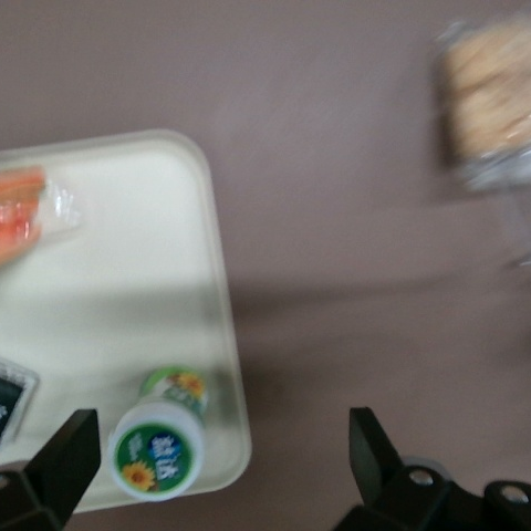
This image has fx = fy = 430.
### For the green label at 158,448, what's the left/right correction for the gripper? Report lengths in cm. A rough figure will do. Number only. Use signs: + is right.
-4

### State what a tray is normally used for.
A tray is normally used for holding or carrying items such as food.

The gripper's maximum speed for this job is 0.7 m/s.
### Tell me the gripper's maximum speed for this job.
The gripper's maximum speed is 0.7 m/s.

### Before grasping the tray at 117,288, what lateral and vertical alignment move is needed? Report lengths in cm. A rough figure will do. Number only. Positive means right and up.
(-9, +2)

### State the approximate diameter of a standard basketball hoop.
A standard basketball hoop is about 46 centimetres (18 inches) in diameter.

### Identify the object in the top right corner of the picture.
It is a tan, food-like item in clear plastic wrapping.

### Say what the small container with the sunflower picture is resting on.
A white tray.

